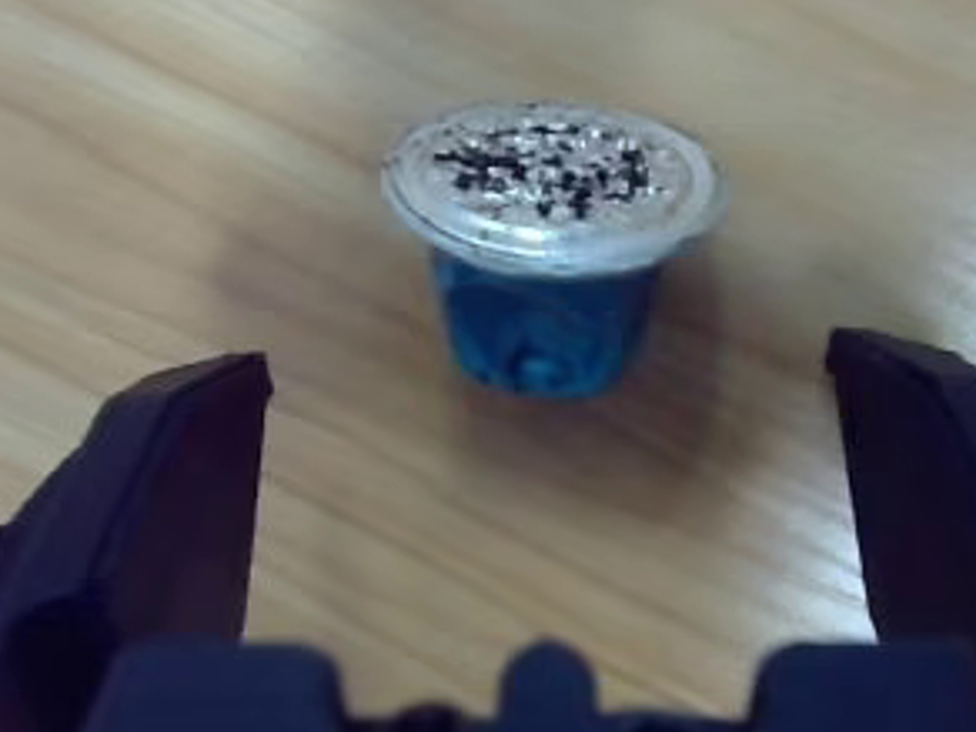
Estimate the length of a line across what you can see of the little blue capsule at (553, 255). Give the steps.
Actual size ~ 3.3 cm
Edge pixels: (553, 105), (553, 396)
Apparent size = 396 - 105 = 291 px
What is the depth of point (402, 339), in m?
0.13
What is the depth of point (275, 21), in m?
0.12
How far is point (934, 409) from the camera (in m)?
0.09
